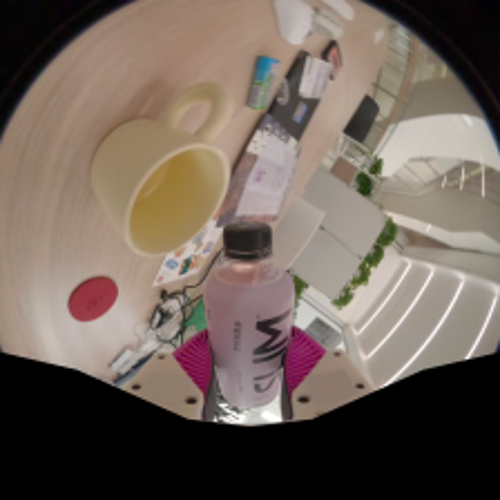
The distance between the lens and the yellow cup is 175 millimeters.
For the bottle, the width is 45 millimeters.
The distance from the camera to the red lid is 199 millimeters.
